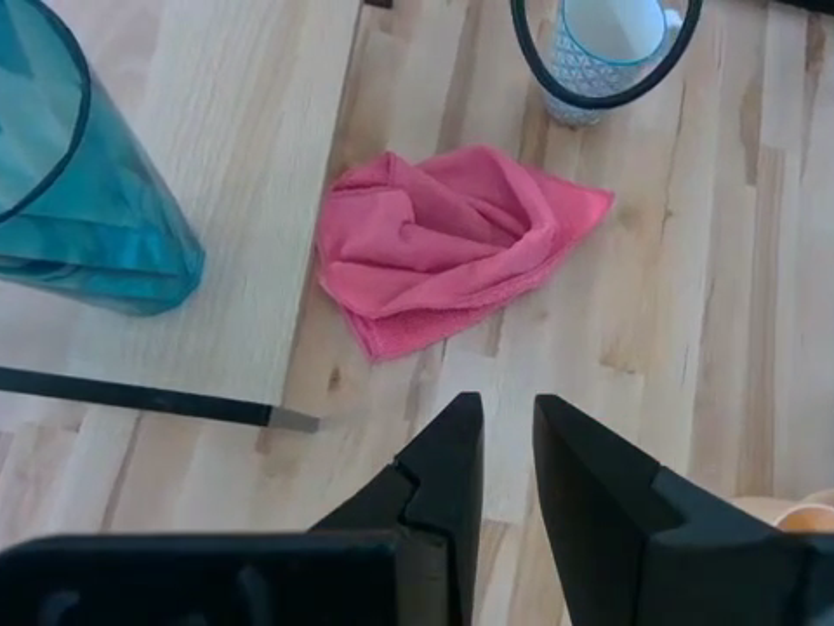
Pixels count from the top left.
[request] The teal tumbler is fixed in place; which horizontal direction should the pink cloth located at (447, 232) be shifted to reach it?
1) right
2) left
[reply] 2)
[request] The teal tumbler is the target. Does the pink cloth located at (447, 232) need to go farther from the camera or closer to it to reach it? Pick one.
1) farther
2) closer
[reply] 2)
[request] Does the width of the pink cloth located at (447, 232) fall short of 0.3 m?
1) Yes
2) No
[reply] 1)
